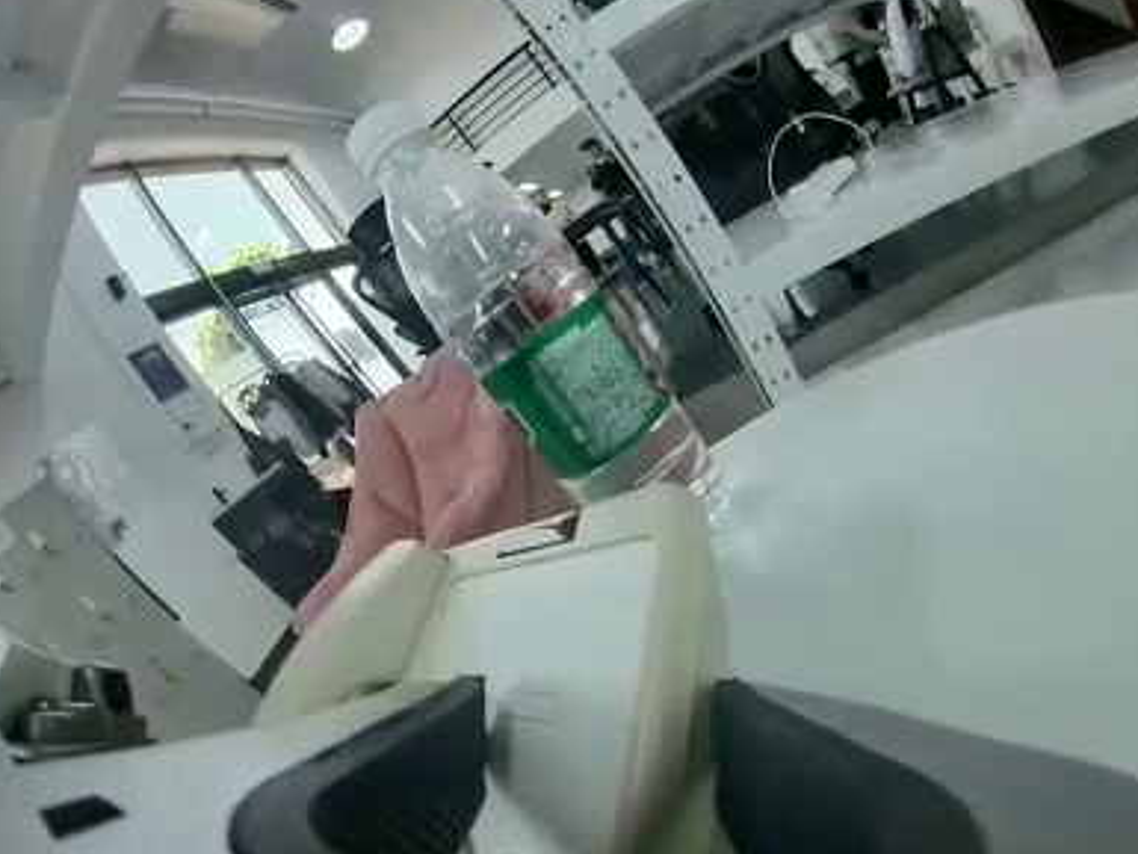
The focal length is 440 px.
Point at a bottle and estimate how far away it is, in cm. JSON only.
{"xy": [503, 288], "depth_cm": 15.0}
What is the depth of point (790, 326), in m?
1.28
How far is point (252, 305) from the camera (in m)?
3.96
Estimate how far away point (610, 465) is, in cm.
17.5
